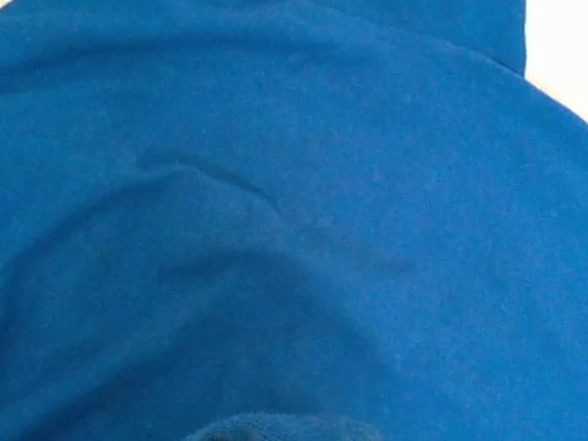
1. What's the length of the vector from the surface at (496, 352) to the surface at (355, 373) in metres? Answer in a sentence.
Taking depth into account, the surface at (496, 352) and the surface at (355, 373) are 0.075 metres apart.
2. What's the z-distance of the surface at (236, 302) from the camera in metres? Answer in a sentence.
The surface at (236, 302) has a depth from the camera of 0.251 metres.
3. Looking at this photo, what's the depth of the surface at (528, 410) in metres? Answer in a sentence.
The surface at (528, 410) lies at roughly 0.283 metres from the camera.
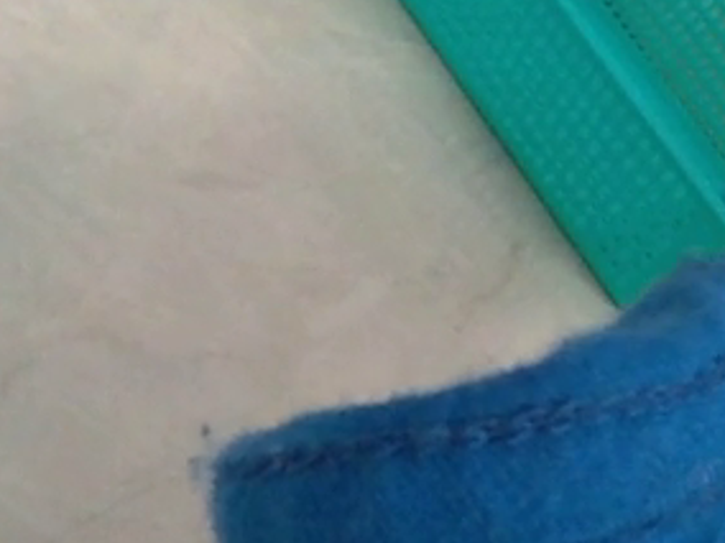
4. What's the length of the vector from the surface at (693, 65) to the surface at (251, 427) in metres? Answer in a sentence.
Taking depth into account, the surface at (693, 65) and the surface at (251, 427) are 0.481 metres apart.
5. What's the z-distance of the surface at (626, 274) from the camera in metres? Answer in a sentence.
The surface at (626, 274) has a depth from the camera of 0.544 metres.
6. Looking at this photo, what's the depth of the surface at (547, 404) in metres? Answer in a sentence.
The surface at (547, 404) lies at roughly 0.050 metres from the camera.
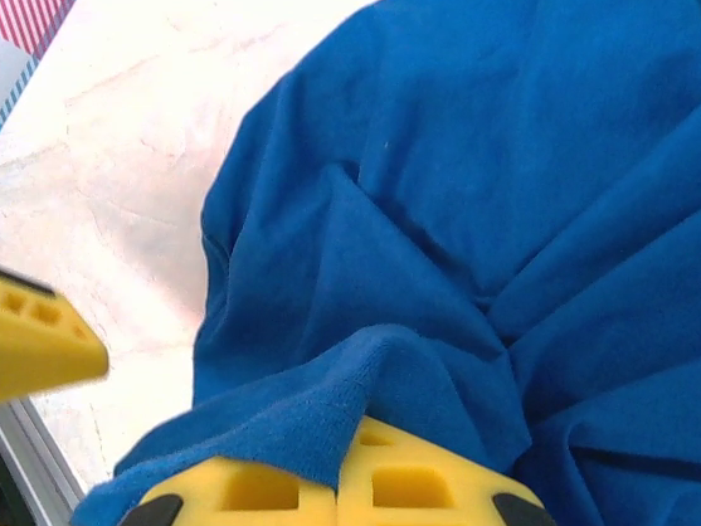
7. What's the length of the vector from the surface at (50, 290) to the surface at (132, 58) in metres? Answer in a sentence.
Taking depth into account, the surface at (50, 290) and the surface at (132, 58) are 0.295 metres apart.
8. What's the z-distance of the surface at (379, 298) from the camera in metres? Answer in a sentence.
The surface at (379, 298) has a depth from the camera of 0.218 metres.
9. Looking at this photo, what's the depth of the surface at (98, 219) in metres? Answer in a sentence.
The surface at (98, 219) lies at roughly 0.379 metres from the camera.
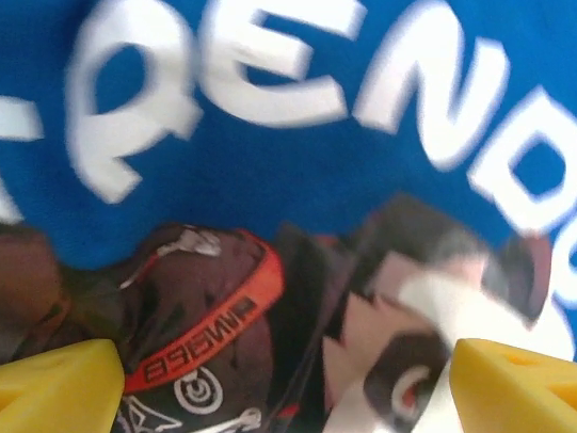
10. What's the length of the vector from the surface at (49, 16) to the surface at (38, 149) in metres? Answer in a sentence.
Taking depth into account, the surface at (49, 16) and the surface at (38, 149) are 0.025 metres apart.
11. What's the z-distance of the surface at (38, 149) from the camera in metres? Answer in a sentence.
The surface at (38, 149) has a depth from the camera of 0.080 metres.
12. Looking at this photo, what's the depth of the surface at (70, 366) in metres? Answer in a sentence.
The surface at (70, 366) lies at roughly 0.076 metres from the camera.
